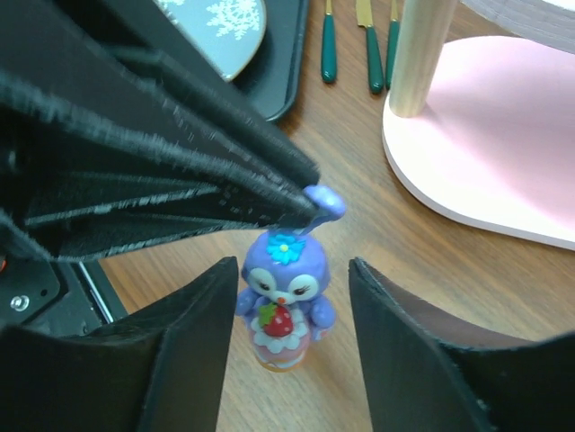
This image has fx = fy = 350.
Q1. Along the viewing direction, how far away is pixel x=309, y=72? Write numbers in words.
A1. Fourteen inches.

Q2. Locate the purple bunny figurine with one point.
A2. x=280, y=301

